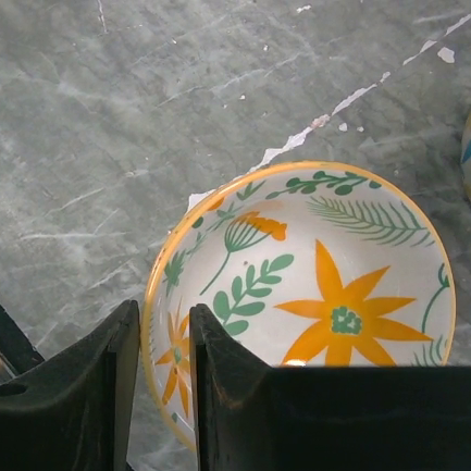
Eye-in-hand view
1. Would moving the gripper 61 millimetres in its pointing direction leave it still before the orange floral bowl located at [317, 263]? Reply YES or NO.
NO.
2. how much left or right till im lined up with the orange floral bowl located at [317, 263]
Close to 0.064 metres right.
